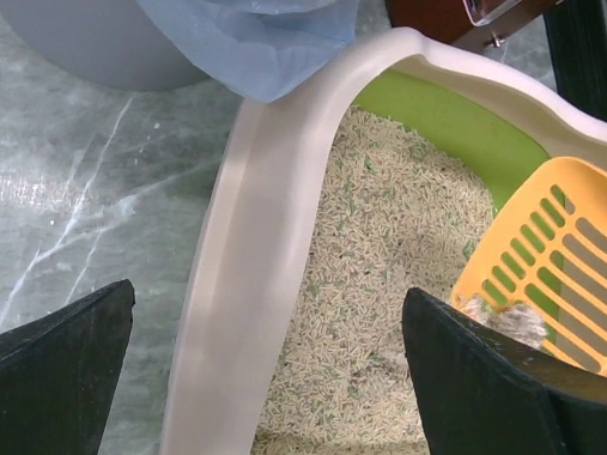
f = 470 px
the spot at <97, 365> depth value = 119 mm
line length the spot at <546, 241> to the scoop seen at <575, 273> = 26 mm
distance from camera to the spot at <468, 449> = 95 mm
